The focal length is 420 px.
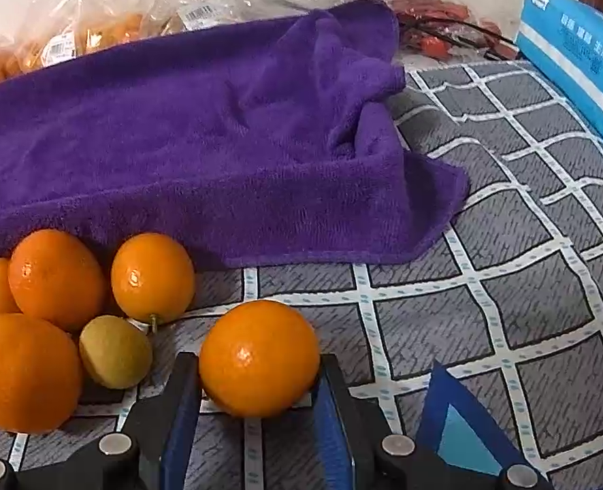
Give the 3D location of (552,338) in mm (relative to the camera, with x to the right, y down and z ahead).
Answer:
(89, 31, 126)

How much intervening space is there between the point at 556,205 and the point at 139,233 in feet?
0.610

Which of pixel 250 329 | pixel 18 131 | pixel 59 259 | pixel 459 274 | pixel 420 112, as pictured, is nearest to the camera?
pixel 250 329

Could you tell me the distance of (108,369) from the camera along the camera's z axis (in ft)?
0.391

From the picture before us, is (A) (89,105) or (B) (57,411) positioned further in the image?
(A) (89,105)

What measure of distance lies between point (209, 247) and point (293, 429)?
0.076m

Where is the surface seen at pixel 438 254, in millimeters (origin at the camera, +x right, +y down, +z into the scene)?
(55, 3, 163)

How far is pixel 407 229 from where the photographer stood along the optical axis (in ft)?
0.513

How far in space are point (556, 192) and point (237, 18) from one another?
0.940ft

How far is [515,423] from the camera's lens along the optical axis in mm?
111

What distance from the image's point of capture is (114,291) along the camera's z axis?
0.138 m

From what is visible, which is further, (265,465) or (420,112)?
(420,112)

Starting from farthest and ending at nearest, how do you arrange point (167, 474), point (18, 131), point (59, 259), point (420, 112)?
point (18, 131)
point (420, 112)
point (59, 259)
point (167, 474)

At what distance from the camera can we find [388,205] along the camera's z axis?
15.2cm

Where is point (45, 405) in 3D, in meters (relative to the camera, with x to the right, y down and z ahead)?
(-0.077, 0.049, 0.103)

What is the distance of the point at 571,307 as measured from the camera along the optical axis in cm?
12.9

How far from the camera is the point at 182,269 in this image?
14.1 centimetres

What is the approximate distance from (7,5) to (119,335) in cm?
51.6

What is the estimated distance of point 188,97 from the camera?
267 millimetres

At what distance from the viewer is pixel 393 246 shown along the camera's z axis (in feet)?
0.518

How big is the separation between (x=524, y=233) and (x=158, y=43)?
0.284 metres

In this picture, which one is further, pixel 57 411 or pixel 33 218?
pixel 33 218

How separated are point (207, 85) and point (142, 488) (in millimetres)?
270
